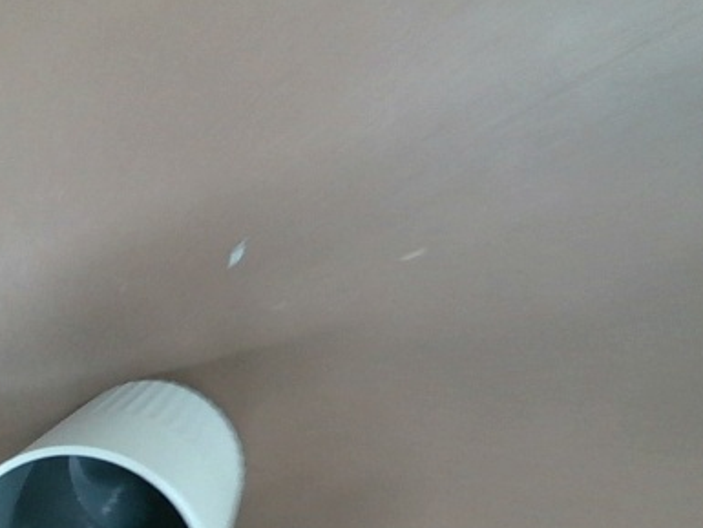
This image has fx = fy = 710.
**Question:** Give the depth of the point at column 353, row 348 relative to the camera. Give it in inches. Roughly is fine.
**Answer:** ~11 in

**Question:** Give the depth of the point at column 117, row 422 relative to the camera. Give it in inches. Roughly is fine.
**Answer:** ~9 in

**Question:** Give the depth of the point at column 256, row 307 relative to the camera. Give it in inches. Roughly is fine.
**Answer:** ~11 in

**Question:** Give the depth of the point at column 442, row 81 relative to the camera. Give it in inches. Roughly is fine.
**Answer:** ~11 in

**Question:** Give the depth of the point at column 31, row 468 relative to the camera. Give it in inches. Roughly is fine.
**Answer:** ~10 in

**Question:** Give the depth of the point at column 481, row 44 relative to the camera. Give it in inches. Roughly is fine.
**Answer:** ~11 in

